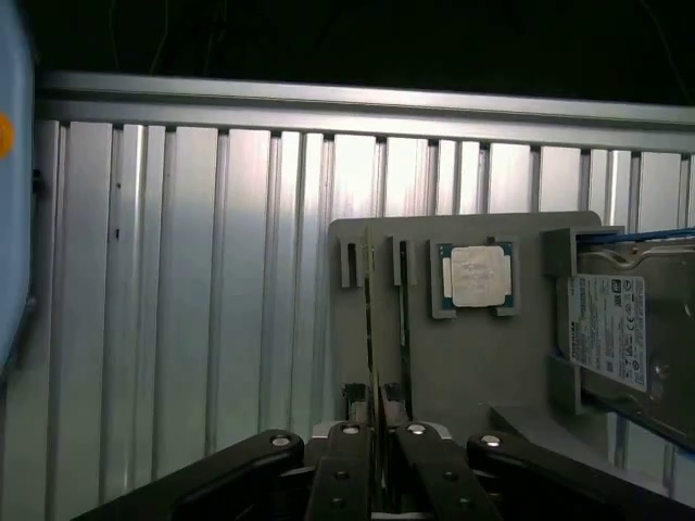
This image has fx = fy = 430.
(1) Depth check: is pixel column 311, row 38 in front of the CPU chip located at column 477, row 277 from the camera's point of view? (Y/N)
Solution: N
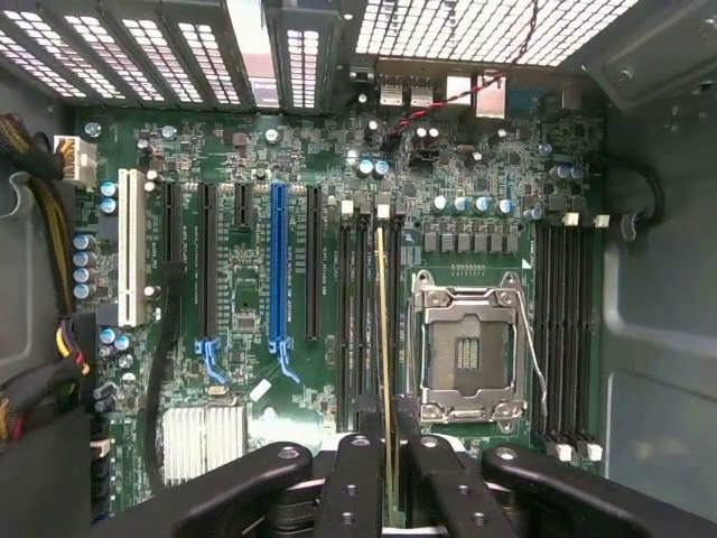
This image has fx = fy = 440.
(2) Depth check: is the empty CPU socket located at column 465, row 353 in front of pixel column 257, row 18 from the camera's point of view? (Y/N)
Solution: N
